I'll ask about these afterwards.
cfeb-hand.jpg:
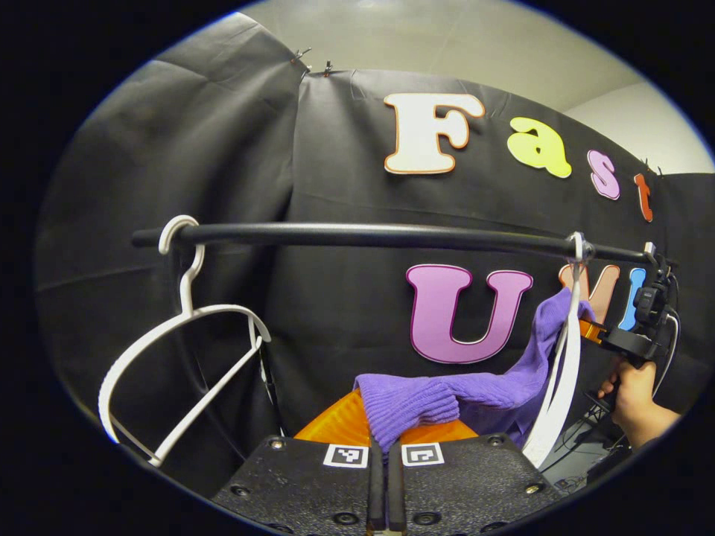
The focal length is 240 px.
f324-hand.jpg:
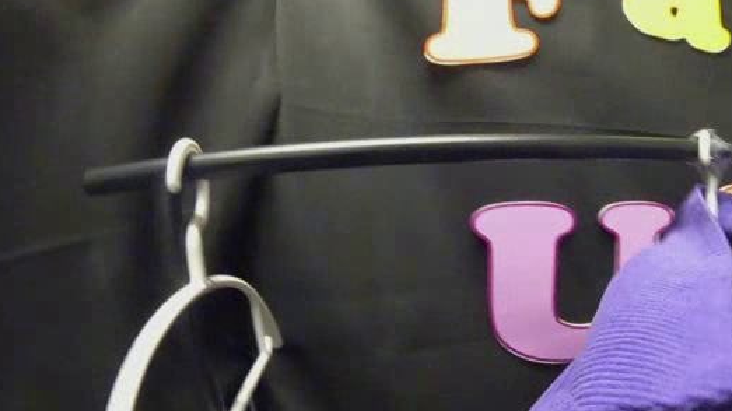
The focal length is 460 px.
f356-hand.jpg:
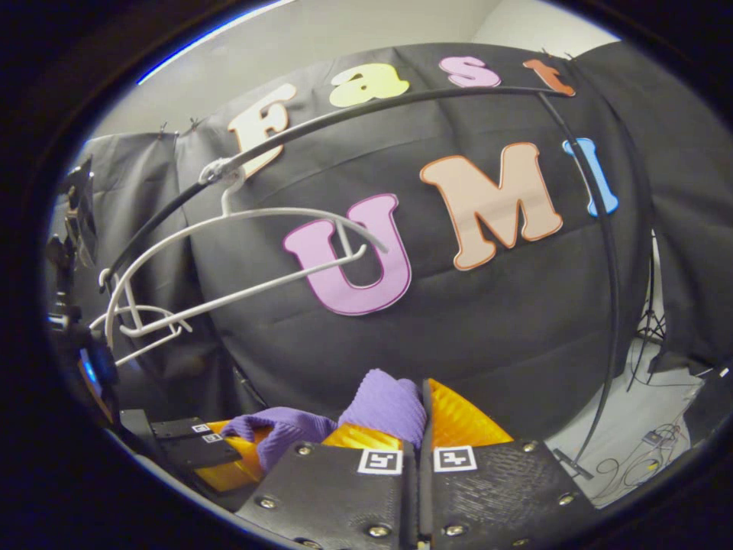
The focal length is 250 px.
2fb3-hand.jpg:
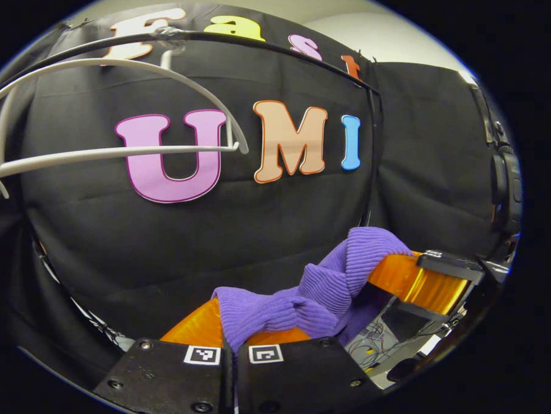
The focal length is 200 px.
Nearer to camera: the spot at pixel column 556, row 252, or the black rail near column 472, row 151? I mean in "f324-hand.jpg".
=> the black rail near column 472, row 151
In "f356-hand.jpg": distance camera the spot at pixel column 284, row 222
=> 59.6 cm
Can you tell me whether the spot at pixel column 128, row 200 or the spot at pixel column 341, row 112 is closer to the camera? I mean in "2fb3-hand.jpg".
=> the spot at pixel column 128, row 200
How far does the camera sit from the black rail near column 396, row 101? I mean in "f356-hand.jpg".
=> 22.6 cm
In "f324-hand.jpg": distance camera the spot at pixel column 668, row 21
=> 61.1 cm
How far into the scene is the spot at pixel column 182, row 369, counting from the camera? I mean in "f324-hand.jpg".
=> 43.8 cm
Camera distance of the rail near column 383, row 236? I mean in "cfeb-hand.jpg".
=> 15.0 cm
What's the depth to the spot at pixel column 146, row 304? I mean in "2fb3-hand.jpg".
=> 46.1 cm
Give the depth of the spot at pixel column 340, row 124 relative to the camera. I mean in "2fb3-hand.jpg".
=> 76.3 cm
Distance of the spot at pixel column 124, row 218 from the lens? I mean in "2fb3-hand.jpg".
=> 39.7 cm
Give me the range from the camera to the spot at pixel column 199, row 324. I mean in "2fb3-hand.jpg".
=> 8.7 cm
